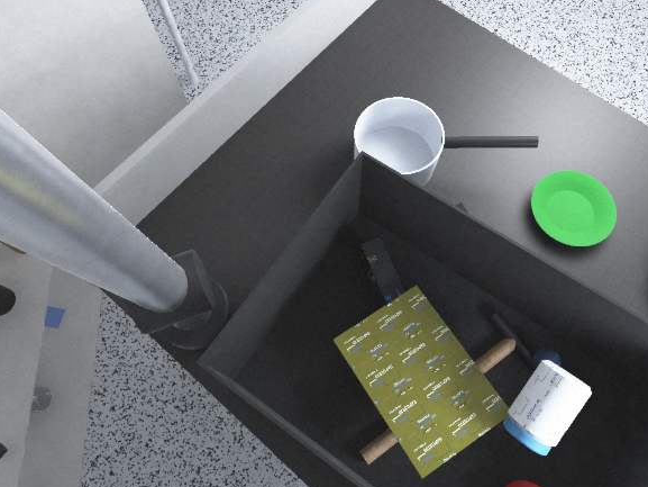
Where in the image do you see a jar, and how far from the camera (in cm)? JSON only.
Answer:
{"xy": [546, 407], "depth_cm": 68.3}

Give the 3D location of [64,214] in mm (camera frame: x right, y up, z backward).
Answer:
(-204, 23, -405)

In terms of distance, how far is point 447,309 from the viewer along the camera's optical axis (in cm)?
92.2

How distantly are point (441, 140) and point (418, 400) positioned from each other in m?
0.474

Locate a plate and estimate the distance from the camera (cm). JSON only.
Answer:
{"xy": [574, 208], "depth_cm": 98.5}

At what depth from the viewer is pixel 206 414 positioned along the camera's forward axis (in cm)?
148.6

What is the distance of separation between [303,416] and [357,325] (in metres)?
0.188

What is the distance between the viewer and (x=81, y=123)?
1.254 meters

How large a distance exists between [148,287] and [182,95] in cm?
90.5

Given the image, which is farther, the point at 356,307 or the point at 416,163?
the point at 416,163

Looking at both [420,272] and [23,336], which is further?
[23,336]

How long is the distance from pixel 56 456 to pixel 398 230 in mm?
1198

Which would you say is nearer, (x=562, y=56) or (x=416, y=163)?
(x=416, y=163)

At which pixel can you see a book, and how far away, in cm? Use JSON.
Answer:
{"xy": [421, 380], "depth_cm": 78.1}

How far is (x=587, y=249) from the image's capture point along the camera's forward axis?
0.959 meters

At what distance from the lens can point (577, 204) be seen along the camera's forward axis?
38.92 inches

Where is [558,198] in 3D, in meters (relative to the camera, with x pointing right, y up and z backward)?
(0.466, 0.089, -0.994)

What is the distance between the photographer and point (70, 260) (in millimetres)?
462

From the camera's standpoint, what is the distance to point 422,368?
78.8 cm

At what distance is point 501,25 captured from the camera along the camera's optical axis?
1.974 meters
